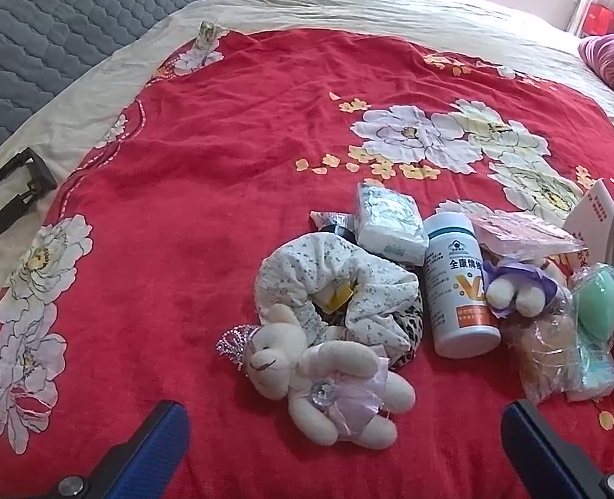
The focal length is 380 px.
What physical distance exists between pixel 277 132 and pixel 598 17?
3144 millimetres

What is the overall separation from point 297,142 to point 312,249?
199 millimetres

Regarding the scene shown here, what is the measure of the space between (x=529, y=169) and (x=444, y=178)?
0.149 meters

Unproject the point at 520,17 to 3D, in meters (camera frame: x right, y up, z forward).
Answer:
(0.869, 1.044, 1.236)

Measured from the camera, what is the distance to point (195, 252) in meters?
0.304

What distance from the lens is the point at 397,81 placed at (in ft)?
1.811

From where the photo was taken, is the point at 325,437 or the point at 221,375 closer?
the point at 325,437

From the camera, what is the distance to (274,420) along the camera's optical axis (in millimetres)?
220

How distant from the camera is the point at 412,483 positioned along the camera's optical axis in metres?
0.198

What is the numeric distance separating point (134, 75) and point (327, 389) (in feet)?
1.980

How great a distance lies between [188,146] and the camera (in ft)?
1.287

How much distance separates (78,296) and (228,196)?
0.540ft

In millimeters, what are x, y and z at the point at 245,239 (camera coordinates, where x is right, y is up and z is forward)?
(-51, 9, 313)

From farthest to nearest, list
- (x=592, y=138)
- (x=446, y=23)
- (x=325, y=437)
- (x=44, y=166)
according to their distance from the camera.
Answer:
(x=446, y=23), (x=592, y=138), (x=44, y=166), (x=325, y=437)

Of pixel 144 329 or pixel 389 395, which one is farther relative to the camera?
pixel 144 329

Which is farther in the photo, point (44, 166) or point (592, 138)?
point (592, 138)

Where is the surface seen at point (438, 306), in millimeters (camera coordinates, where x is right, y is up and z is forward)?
(92, -39, 254)

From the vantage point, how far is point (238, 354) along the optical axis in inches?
8.73

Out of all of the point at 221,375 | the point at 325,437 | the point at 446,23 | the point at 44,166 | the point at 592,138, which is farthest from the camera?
the point at 446,23

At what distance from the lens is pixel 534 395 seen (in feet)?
0.720

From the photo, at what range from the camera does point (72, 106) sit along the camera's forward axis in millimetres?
499

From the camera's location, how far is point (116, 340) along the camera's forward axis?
0.802ft

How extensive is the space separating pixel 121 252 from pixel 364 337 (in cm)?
21.3
